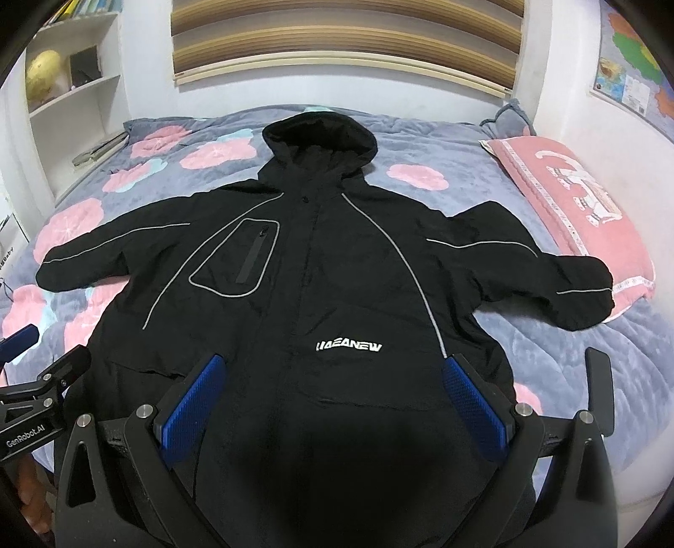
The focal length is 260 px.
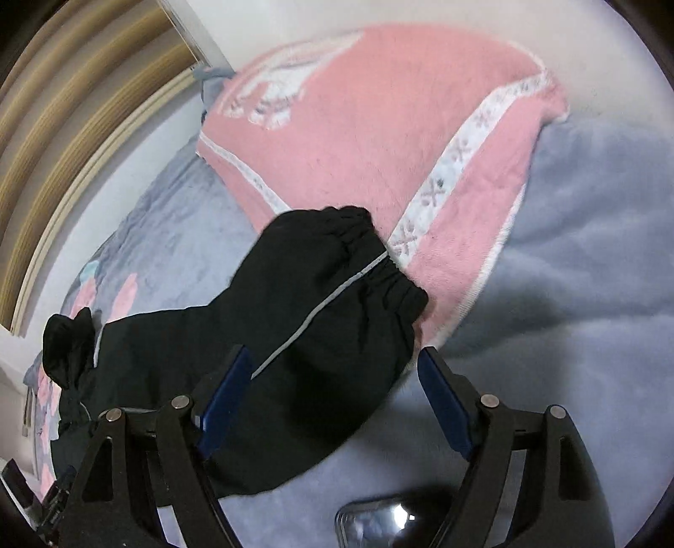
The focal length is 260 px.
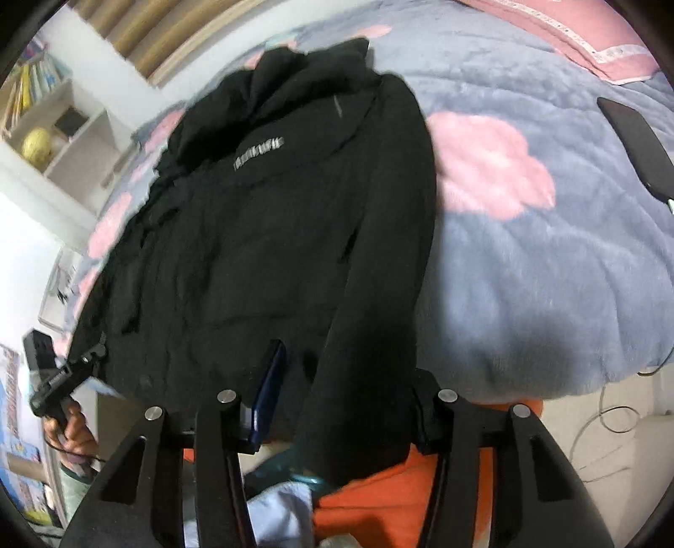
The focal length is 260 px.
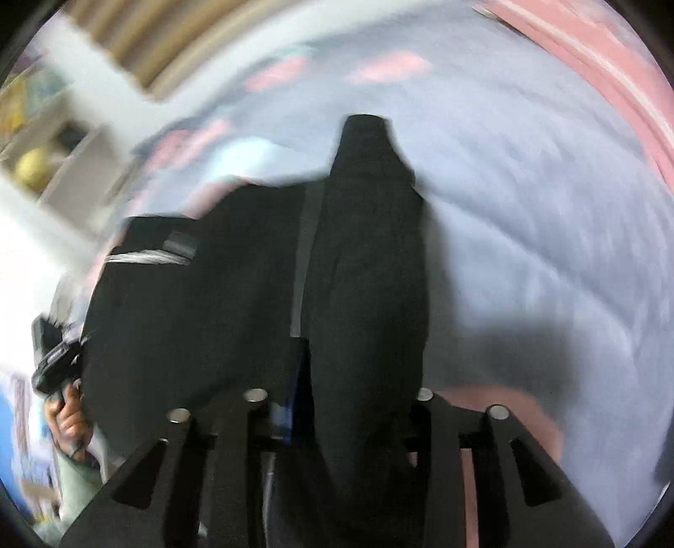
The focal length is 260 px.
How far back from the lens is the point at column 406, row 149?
24.2 centimeters
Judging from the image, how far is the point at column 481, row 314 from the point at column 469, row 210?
8.6 centimeters
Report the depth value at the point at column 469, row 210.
18.1 centimeters
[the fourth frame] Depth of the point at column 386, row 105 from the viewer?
29.5 centimeters
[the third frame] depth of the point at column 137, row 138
93.5 centimeters
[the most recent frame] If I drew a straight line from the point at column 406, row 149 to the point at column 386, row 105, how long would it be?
11.7 centimeters
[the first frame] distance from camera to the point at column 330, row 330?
29.0 centimeters
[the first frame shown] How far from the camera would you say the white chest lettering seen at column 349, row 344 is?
27.2 centimeters
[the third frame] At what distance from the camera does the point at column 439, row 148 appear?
16.0 centimeters
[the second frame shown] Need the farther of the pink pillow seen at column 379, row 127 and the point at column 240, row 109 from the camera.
The point at column 240, row 109
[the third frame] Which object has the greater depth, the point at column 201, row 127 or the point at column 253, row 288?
The point at column 201, row 127
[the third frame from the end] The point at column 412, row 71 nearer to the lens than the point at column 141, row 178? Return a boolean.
True
